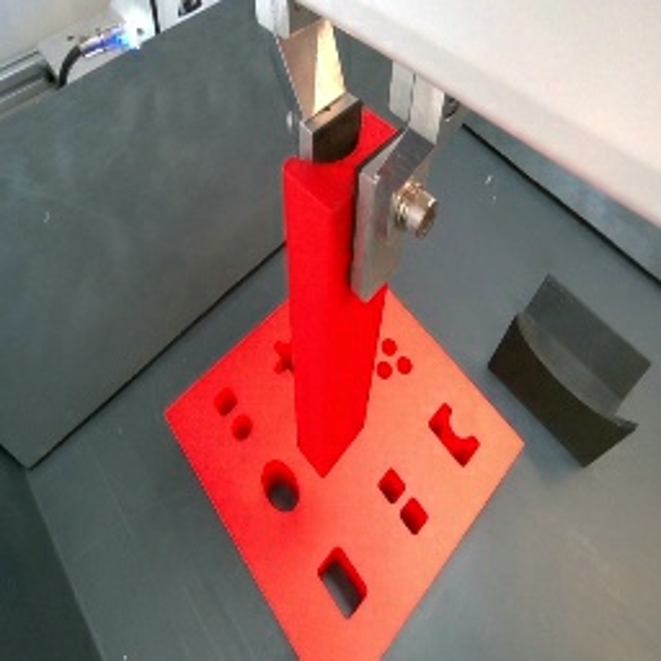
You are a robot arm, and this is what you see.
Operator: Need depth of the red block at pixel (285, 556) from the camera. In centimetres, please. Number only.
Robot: 31.3
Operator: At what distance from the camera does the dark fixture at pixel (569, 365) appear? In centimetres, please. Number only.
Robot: 43.8
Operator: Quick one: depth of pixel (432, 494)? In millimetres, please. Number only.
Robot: 335
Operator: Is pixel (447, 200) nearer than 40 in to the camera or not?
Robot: yep
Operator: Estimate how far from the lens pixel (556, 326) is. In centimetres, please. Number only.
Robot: 44.7
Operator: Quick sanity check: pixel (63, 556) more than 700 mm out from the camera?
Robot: nope
